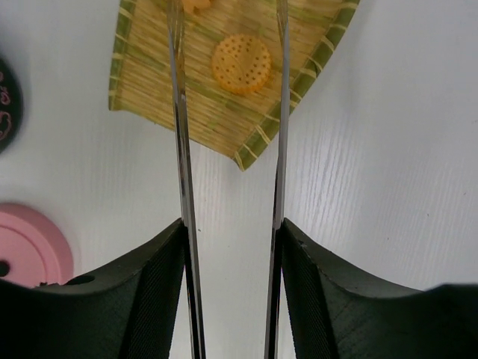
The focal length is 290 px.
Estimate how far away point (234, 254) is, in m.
0.290
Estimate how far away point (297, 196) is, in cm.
27.5
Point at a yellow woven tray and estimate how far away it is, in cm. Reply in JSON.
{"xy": [236, 125], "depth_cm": 24.0}
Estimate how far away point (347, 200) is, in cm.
27.3
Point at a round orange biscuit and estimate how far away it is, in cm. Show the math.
Position in the image: (241, 63)
Edge pixels: (211, 64), (270, 64)
Span in pixels = 270 - 211 = 59 px
Real span ≈ 4.7 cm
Depth = focal length × real span / span in pixels = 290 × 4.7 / 59 = 23.1 cm
